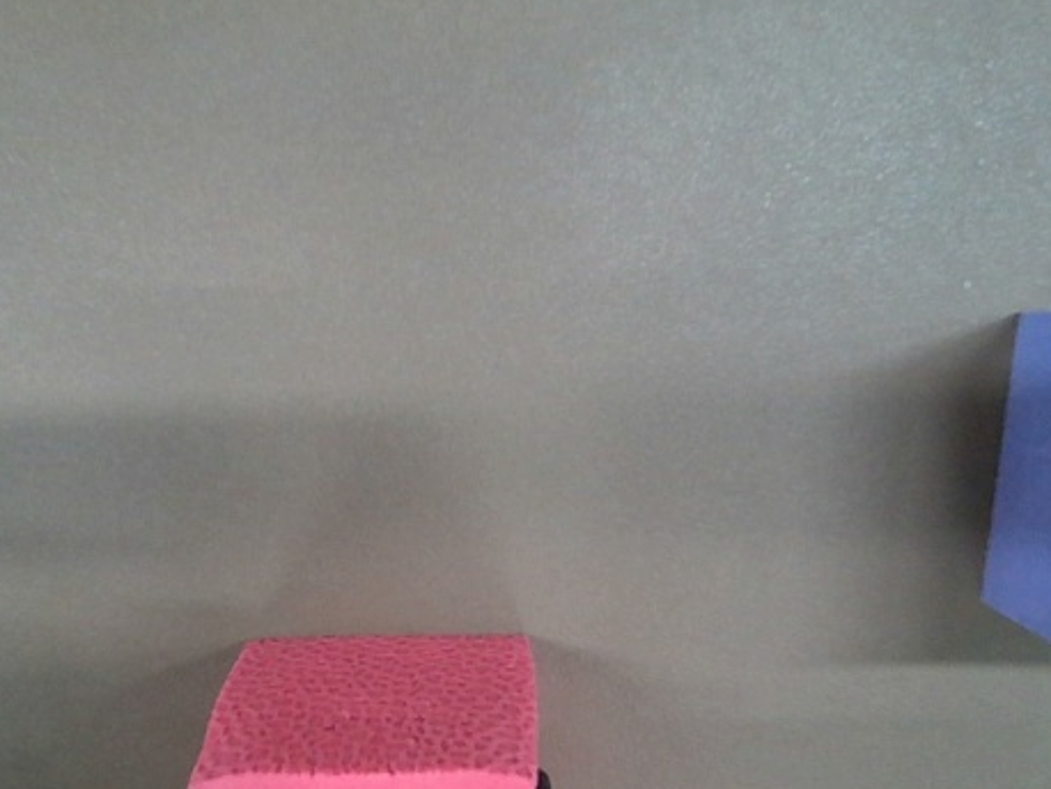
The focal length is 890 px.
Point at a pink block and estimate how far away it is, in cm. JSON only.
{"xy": [345, 730], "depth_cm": 14.9}
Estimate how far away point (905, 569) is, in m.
0.181
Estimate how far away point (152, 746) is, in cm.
19.8
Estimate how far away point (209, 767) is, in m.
0.138
